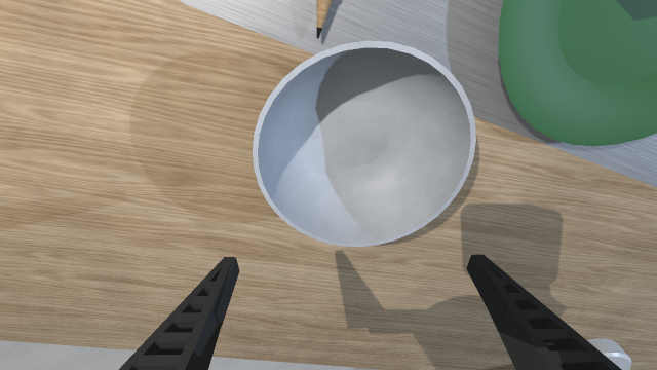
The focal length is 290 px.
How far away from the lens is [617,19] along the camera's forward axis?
0.585 ft

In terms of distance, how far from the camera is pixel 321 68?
166 mm

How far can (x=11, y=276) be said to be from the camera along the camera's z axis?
0.280 m

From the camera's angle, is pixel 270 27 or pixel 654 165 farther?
pixel 654 165

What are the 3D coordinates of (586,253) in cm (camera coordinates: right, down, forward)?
(25.8, 6.8, 28.7)

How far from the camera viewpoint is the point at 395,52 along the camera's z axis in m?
0.150

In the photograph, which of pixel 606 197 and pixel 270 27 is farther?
pixel 606 197

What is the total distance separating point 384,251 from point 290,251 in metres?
0.091

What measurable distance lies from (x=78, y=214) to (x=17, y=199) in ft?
0.147

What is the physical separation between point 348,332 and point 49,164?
32.9 cm

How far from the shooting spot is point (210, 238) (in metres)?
0.263

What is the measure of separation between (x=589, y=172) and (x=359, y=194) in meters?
0.194

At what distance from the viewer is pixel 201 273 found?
286mm

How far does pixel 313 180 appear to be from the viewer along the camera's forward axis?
220 mm

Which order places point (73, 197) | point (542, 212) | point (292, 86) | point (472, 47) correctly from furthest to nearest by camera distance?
1. point (542, 212)
2. point (73, 197)
3. point (472, 47)
4. point (292, 86)

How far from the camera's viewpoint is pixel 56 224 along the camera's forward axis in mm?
250

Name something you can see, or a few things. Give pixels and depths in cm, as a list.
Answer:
- bowl (363,143): 21.5 cm

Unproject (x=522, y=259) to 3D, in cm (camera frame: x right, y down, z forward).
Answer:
(19.5, 7.5, 28.9)
